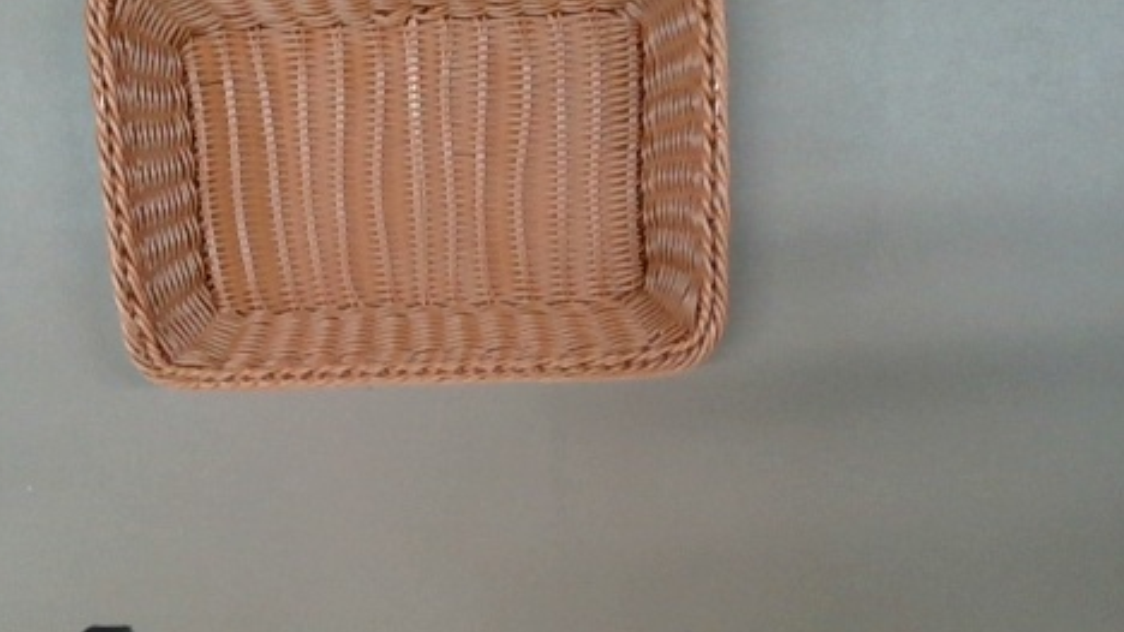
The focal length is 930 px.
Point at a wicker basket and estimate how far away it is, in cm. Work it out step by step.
Pixel: (399, 154)
Opposite edges: (102, 170), (726, 146)
Apparent size = √((726 - 102)² + (170 - 146)²) = 624 px
Actual size ≈ 34.4 cm
Depth = focal length × actual size / apparent size = 930 × 34.4 / 624 = 51.3 cm
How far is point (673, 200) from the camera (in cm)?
54.1
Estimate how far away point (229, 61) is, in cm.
56.0
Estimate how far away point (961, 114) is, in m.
0.563
